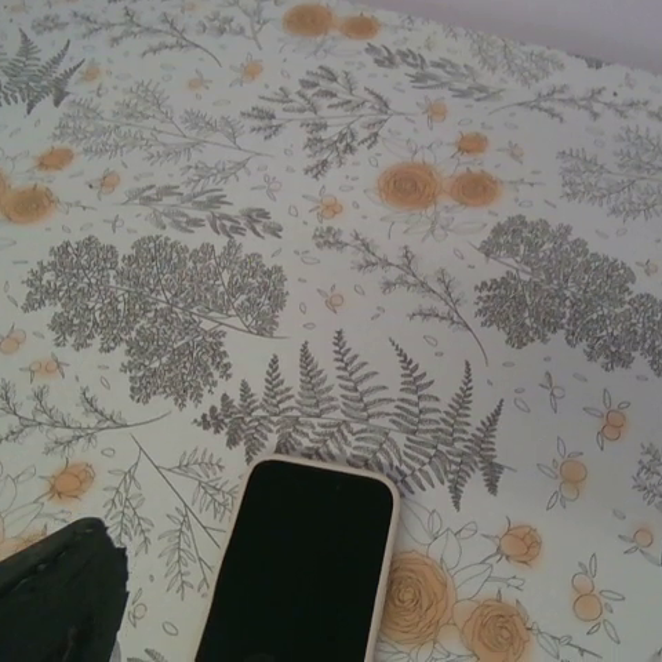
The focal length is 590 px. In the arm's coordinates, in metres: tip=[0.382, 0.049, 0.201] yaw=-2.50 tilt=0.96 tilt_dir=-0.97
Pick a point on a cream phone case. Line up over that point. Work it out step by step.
Cream phone case: at (272, 458)
Going straight down, the gripper lands at: (393, 625)
Offset right in the image ≈ -0.059 m
Offset up in the image ≈ 0.073 m
Image right, in the arm's axes = (cos(yaw), sin(yaw)) = (cos(-2.50), sin(-2.50)) = (-0.801, -0.598)
Image up, in the arm's axes = (-sin(yaw), cos(yaw)) = (0.598, -0.801)
Move = offset right × image right + offset up × image up = -0.059 × (-0.801, -0.598) + 0.073 × (0.598, -0.801) = (0.091, -0.023) m
New position = tip + move = (0.382, 0.049) + (0.091, -0.023) = (0.473, 0.026) m
Distance to move = √(0.091² + (-0.023)²) = 0.094 m
Lined up before moving (within 0.02 m)? 0.094 ≥ 0.02, so no
